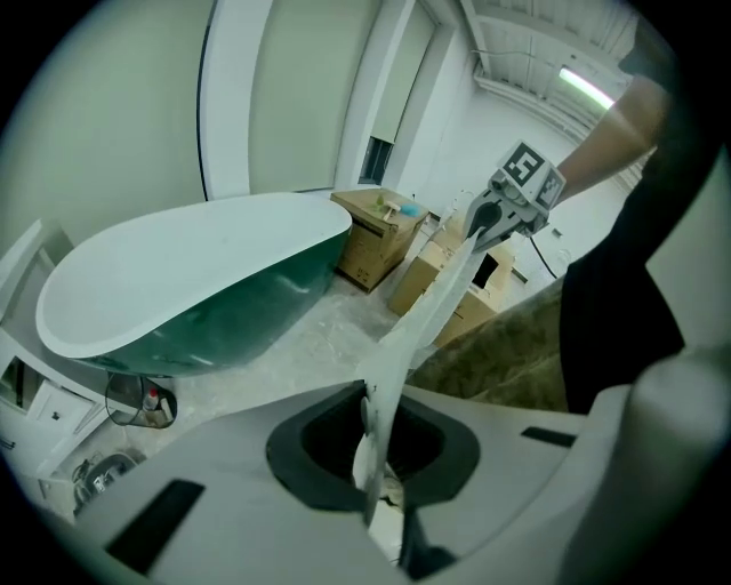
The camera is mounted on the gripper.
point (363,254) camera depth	108.9 cm
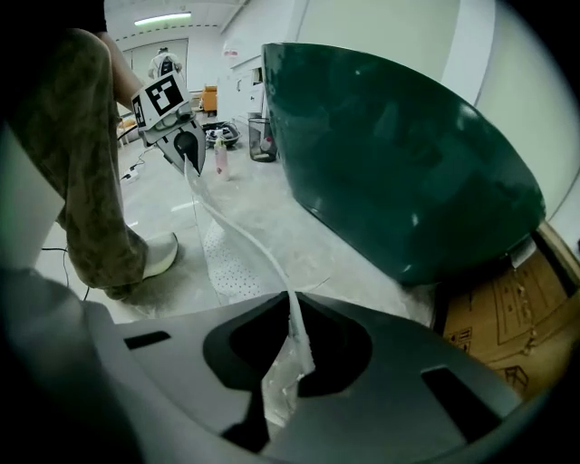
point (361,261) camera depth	49.1 cm
